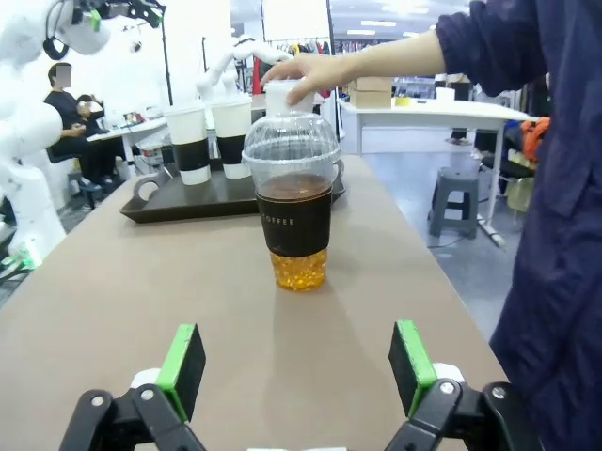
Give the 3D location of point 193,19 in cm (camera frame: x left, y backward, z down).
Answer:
(89.4, -232.3, -177.3)

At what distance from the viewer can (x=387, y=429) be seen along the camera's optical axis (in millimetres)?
207

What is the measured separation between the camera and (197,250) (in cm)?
45.6

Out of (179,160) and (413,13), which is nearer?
(179,160)

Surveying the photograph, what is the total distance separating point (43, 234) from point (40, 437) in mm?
652

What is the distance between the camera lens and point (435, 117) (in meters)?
1.652

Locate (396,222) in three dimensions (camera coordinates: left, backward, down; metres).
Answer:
(-0.139, -0.489, -0.017)

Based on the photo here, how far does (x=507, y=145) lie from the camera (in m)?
2.430

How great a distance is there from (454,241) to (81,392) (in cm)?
221.3

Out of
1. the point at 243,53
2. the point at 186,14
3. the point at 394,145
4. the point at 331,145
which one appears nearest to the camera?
the point at 331,145

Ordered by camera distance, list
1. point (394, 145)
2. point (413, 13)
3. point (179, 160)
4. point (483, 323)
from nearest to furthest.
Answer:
point (179, 160)
point (483, 323)
point (394, 145)
point (413, 13)

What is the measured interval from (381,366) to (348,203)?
0.340 meters

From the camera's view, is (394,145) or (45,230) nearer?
(45,230)

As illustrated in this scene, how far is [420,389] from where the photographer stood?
0.097 m

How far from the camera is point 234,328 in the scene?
0.314m

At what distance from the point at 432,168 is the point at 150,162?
2.872 m

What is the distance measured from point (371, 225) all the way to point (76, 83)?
3124mm

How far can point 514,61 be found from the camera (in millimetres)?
337

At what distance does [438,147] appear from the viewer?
4305 mm

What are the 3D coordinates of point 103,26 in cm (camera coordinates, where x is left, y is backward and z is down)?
(39.5, -50.8, -41.4)

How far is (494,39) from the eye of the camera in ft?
1.092

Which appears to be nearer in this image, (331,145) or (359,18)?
(331,145)

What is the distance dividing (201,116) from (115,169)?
9.392ft
